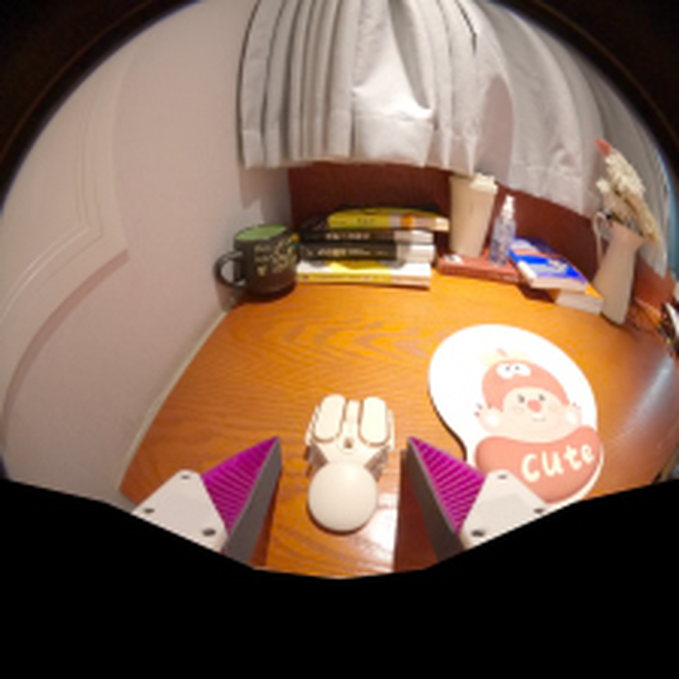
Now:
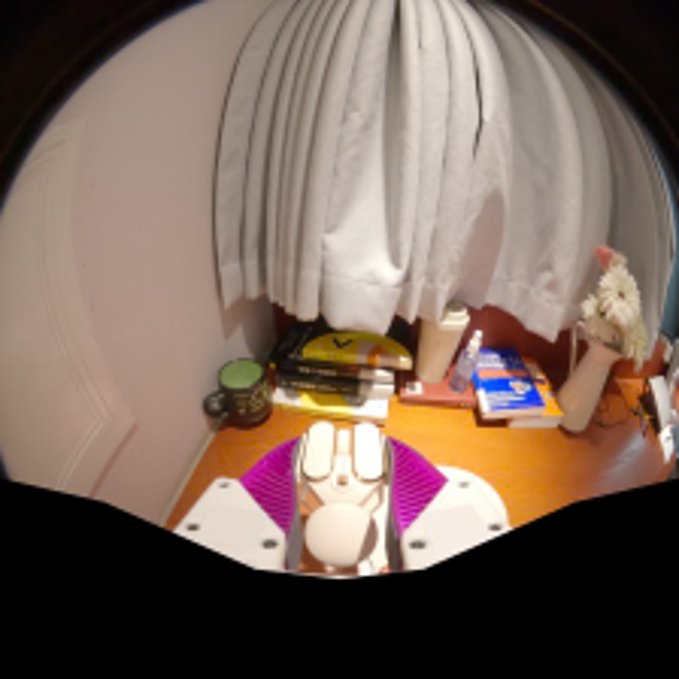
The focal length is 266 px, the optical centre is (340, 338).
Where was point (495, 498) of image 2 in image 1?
[569, 363]
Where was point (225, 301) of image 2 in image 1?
[246, 161]
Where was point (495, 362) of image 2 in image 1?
[527, 246]
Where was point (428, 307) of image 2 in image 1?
[459, 158]
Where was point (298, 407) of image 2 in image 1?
[328, 273]
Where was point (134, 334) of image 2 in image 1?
[152, 155]
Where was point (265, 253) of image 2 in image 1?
[288, 120]
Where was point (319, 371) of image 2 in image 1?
[350, 235]
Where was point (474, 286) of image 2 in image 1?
[496, 160]
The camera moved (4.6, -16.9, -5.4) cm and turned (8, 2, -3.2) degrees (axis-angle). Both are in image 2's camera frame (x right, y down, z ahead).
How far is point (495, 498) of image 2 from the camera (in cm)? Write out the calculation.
Same point in image 1: (569, 363)
Lens distortion: too large to triangulate
Estimated depth ≈ 30.5 cm
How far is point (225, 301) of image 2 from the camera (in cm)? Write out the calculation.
Same point in image 1: (246, 161)
Lens distortion: too large to triangulate
Estimated depth ≈ 39.9 cm
